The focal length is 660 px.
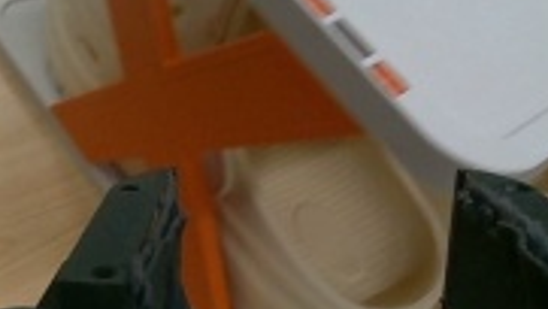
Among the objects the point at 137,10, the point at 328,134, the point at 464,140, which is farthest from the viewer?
the point at 137,10

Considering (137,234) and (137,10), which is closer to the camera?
(137,234)

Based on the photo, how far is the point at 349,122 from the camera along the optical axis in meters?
0.167

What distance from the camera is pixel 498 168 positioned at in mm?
145

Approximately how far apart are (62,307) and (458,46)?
12.5cm

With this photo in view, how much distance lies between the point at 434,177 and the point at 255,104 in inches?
2.46

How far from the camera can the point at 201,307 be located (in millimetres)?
267

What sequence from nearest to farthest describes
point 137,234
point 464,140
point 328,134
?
point 137,234 < point 464,140 < point 328,134

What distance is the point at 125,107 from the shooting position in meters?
0.251

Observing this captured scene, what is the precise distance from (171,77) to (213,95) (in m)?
0.021

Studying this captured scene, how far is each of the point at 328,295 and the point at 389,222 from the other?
0.058 metres

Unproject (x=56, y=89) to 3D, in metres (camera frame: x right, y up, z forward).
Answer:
(-0.108, 0.032, 0.325)

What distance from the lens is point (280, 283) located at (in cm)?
24.7

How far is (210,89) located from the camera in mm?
203

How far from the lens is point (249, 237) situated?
252 mm

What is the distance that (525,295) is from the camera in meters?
0.081

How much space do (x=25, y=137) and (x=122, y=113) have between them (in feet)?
0.287

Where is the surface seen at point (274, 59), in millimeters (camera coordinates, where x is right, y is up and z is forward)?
(0, 25, 177)

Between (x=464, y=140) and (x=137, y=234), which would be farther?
(x=464, y=140)

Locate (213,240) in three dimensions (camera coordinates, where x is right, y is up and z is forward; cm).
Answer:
(-2.3, -3.3, 24.8)

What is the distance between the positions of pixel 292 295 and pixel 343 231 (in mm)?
50

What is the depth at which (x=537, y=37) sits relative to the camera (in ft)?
0.591
